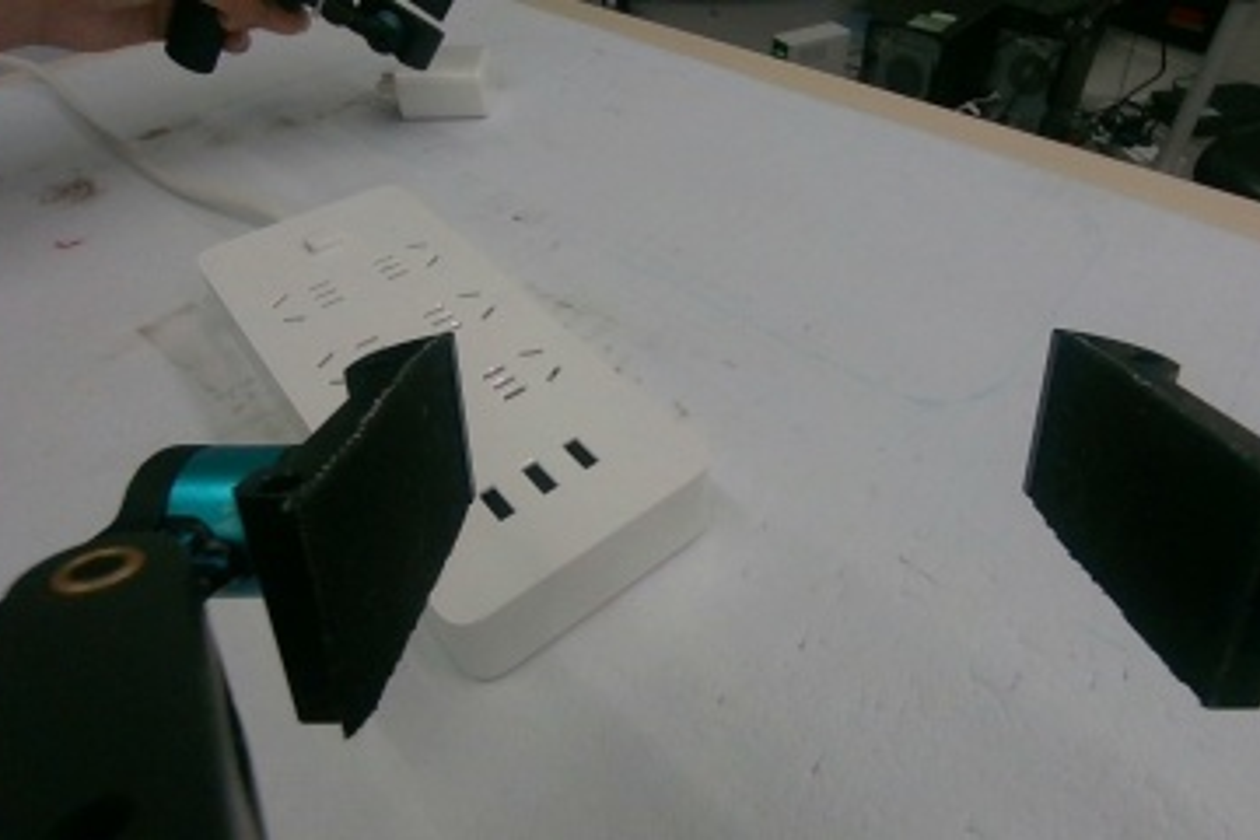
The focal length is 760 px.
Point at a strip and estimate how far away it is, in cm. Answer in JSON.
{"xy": [554, 530], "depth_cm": 20.1}
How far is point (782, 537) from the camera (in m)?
0.235
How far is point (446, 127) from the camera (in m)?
0.434
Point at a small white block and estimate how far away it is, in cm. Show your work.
Pixel: (439, 85)
Opposite edges: (390, 84), (484, 84)
Size in the image = 484 − 390 = 94 px
True size ≈ 5.3 cm
Depth = focal length × true size ÷ size in the image = 760 × 5.3 ÷ 94 = 42.9 cm
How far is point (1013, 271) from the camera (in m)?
0.332
